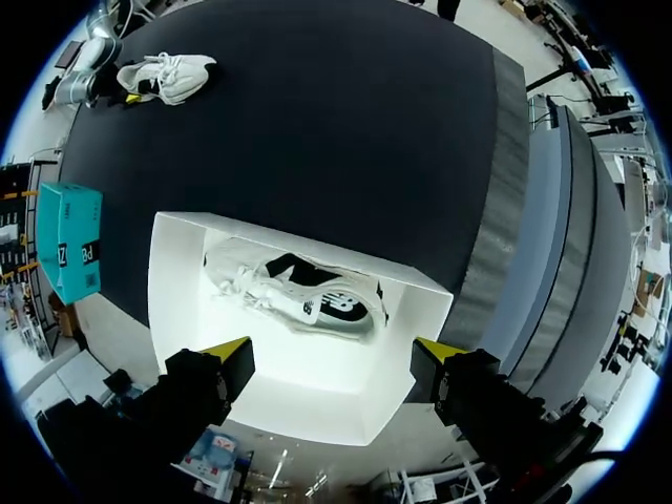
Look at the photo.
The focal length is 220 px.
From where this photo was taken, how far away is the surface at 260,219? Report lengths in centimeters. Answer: 34.9 cm
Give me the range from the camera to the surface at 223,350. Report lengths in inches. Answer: 3.1 in
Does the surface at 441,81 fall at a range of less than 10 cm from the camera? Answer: no
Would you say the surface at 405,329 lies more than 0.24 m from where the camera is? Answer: yes
